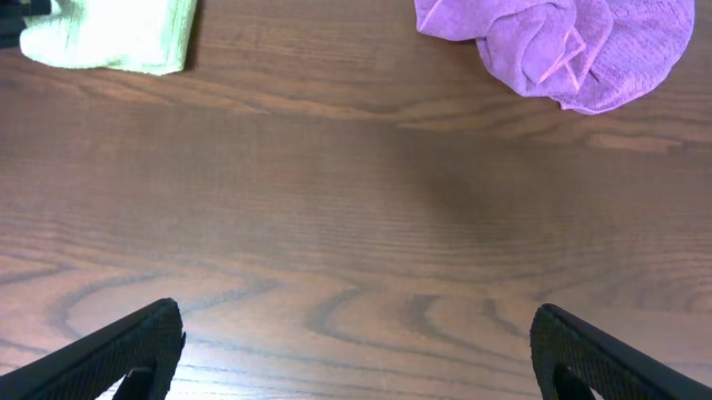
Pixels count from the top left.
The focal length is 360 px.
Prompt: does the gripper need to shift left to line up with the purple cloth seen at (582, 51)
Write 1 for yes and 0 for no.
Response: 0

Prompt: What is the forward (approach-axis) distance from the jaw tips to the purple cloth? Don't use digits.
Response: Thirty-six centimetres

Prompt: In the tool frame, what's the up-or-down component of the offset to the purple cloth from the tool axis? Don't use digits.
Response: Up: five centimetres

